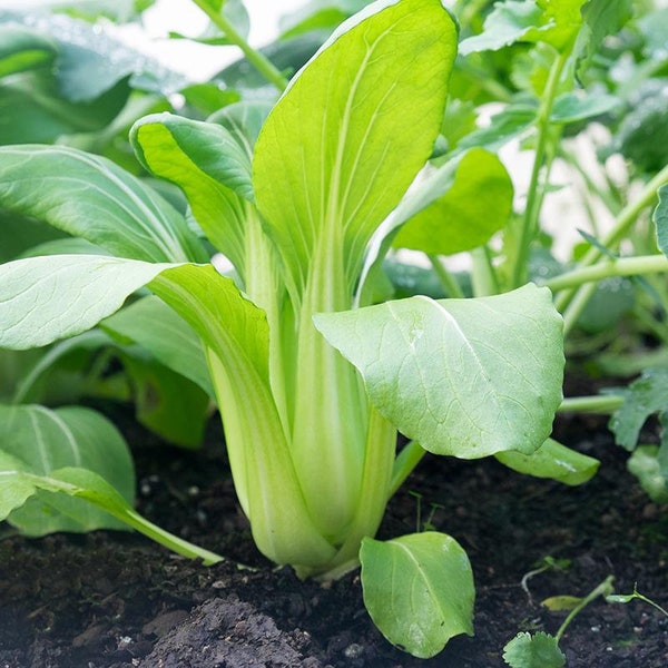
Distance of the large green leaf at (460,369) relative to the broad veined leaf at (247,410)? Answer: about 112 mm
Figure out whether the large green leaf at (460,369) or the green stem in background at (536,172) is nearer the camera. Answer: the large green leaf
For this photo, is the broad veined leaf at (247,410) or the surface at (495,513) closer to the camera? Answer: the broad veined leaf at (247,410)
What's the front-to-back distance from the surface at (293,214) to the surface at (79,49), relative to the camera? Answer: about 212 mm
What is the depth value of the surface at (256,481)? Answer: about 575 mm
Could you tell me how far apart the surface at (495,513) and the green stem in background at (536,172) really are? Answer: about 169 mm
